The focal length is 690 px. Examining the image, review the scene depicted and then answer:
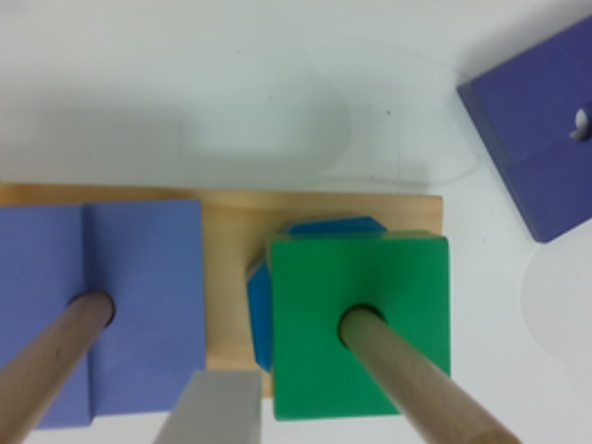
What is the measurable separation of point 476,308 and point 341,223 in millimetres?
94

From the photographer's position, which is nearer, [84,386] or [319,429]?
[84,386]

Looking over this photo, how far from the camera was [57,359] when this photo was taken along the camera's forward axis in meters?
0.166

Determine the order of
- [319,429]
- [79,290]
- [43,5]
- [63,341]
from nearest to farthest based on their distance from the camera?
[63,341] → [79,290] → [43,5] → [319,429]

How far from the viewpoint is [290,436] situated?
305mm

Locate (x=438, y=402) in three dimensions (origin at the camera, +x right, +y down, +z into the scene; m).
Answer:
(0.027, 0.034, 0.130)

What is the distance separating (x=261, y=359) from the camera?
0.254 meters

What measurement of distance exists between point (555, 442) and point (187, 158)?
0.689 ft

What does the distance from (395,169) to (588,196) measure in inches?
3.31

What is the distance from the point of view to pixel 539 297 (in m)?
0.315

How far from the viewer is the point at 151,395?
0.251m

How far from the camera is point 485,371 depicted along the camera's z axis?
31.4cm

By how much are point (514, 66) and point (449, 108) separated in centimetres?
3.2

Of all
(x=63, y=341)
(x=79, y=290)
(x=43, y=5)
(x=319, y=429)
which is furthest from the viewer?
(x=319, y=429)

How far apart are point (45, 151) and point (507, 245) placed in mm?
205

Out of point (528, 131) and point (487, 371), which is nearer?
point (528, 131)

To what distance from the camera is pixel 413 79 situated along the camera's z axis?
30.2 centimetres

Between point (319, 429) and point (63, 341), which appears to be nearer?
point (63, 341)

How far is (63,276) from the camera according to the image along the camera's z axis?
236 millimetres

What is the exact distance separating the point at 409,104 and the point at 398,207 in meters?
0.049

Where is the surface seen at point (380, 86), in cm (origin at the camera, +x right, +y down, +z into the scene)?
(3.7, -6.0, 30.1)

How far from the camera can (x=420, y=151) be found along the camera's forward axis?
0.305 meters

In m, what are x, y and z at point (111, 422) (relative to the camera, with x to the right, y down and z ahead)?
(-0.079, 0.086, 0.297)
